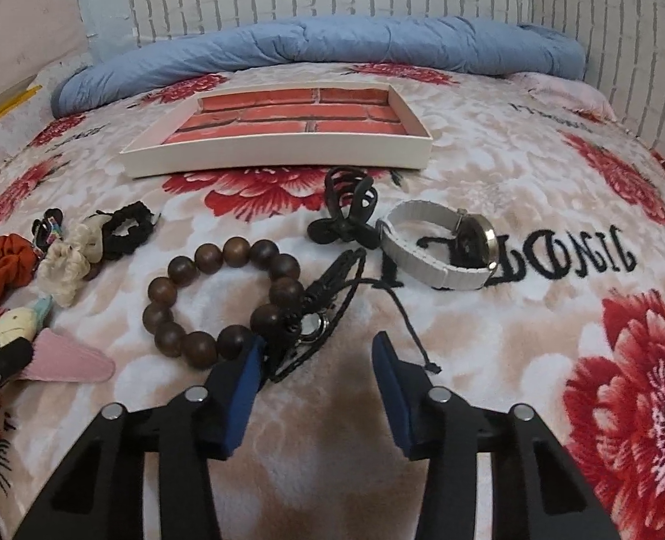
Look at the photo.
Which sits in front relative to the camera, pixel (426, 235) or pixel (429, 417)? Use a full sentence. Of pixel (426, 235) and pixel (429, 417), the lower depth value goes to pixel (429, 417).
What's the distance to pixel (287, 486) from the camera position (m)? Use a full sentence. Measured from the camera, pixel (287, 486) is 0.094 m away.
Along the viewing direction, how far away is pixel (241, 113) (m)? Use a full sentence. In camera coordinates, pixel (241, 113) has a depth of 0.385 m.
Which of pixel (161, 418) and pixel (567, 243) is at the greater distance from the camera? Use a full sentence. Out of pixel (161, 418) and pixel (567, 243), the one further from the camera is pixel (567, 243).
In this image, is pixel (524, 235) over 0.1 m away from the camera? yes
